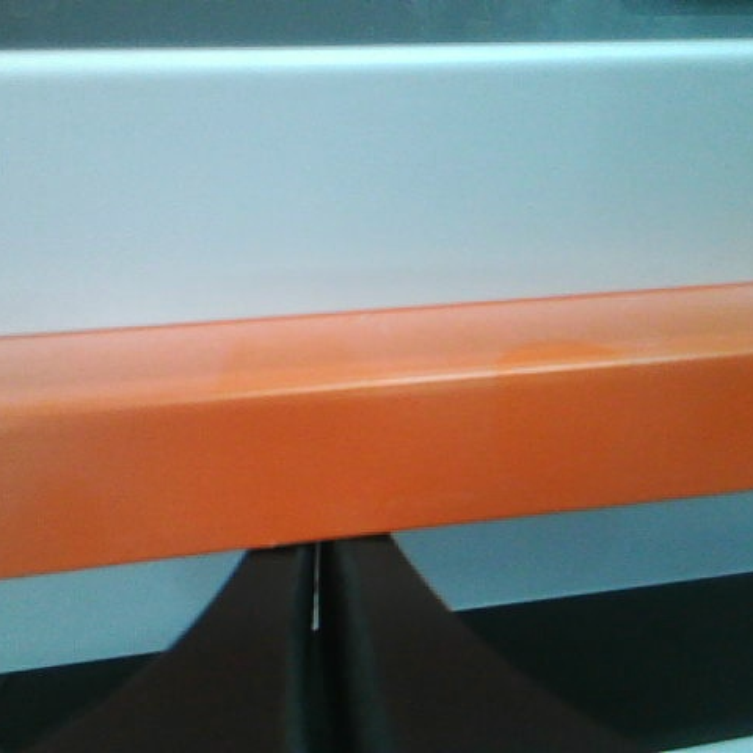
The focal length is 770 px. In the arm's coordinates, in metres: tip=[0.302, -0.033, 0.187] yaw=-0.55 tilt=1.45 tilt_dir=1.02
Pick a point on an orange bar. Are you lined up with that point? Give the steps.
Orange bar: pixel (7, 455)
Spot straight below the gripper: (321, 534)
Error right in the image ≈ -0.038 m
Error up in the image ≈ -0.017 m (measured in the arm's xy plane; from this camera angle, the point appears above the landing spot)
Image right, in the arm's axes = (cos(yaw), sin(yaw)) = (cos(-0.55), sin(-0.55)) = (0.853, -0.523)
Image up, in the arm's axes = (-sin(yaw), cos(yaw)) = (0.523, 0.853)
Move = error right × image right + error up × image up = -0.038 × (0.853, -0.523) + (-0.017) × (0.523, 0.853) = (-0.041, 0.005) m
New position = tip + move = (0.302, -0.033) + (-0.041, 0.005) = (0.261, -0.028) m
Distance to move = √((-0.041)² + 0.005²) = 0.041 m
Lined up (within 0.02 m)? 0.041 ≥ 0.02, so no
